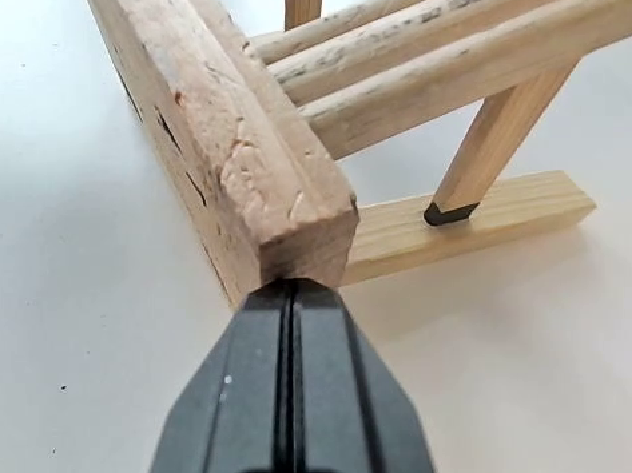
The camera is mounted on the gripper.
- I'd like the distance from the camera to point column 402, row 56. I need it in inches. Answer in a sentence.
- In this image, the depth of point column 402, row 56 is roughly 4.2 inches.
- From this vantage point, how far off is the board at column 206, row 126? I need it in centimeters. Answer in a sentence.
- From the lens, the board at column 206, row 126 is about 9.4 centimeters away.
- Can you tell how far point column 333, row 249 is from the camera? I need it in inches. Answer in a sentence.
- The distance between the lens and point column 333, row 249 is 3.8 inches.
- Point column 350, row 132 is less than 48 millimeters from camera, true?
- No
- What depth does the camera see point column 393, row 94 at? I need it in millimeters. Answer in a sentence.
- Along the camera's viewing axis, point column 393, row 94 is 102 millimeters out.
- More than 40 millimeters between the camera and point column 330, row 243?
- Yes
